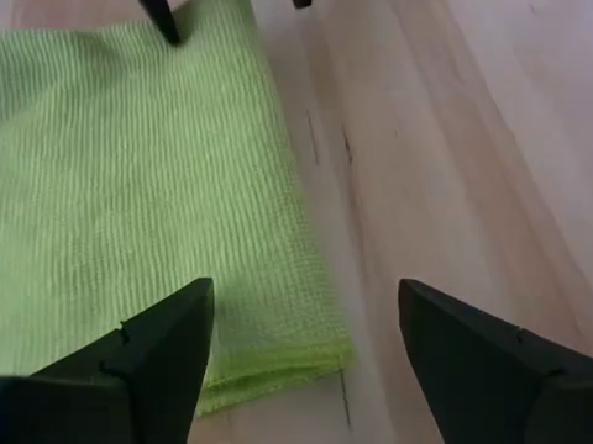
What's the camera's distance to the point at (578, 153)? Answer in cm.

15.3cm

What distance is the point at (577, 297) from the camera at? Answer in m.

0.131m

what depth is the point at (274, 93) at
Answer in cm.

13.9cm

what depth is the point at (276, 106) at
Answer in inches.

5.3in

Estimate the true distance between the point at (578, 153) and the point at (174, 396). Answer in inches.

6.3in

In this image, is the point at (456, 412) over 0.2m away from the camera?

no

